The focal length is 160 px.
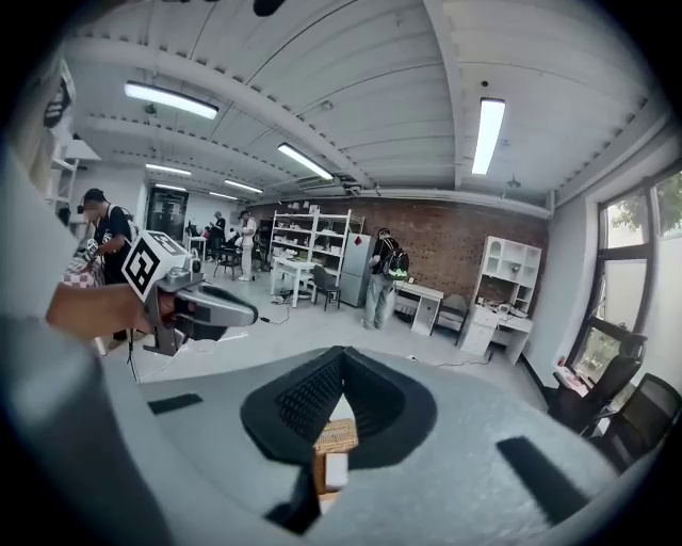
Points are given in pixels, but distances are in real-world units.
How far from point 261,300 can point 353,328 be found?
1814 mm

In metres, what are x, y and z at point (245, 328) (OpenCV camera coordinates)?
(-1.262, 0.768, 1.896)

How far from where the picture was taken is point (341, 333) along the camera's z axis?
2297 mm

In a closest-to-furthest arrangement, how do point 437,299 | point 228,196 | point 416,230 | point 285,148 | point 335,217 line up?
point 285,148
point 437,299
point 416,230
point 335,217
point 228,196

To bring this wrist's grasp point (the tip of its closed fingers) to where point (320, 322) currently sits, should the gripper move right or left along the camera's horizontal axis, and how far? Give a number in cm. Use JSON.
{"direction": "left", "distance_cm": 32.1}

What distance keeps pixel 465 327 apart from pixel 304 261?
331.4cm

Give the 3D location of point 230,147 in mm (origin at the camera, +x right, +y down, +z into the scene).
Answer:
(-2368, -2667, 2559)

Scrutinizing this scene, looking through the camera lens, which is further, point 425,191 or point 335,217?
point 335,217

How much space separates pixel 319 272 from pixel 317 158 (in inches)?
92.86

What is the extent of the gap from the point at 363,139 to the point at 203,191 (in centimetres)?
680.6

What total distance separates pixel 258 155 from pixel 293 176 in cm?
126.0

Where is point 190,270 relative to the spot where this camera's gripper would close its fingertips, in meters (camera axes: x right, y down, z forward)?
(-0.204, -0.054, 0.071)

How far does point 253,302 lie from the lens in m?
2.731

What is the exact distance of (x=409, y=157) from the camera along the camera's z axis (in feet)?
7.401

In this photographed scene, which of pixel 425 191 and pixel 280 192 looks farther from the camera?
pixel 280 192

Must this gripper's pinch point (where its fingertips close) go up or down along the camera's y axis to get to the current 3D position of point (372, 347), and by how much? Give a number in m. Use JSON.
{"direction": "down", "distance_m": 0.978}

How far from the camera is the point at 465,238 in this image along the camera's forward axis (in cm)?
260.2

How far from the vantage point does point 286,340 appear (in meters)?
1.876

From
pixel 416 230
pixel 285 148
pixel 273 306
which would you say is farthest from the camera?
pixel 416 230

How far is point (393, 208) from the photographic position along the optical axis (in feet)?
11.315

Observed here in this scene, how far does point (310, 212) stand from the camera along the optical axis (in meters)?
4.163

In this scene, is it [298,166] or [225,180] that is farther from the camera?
[225,180]

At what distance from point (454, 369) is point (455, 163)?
9.255 feet

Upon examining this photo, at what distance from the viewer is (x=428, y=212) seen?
118.00 inches

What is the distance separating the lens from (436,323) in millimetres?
2879

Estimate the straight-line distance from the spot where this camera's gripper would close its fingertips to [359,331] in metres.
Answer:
2.534

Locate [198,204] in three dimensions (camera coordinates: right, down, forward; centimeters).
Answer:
(-587.9, -278.3, 511.0)
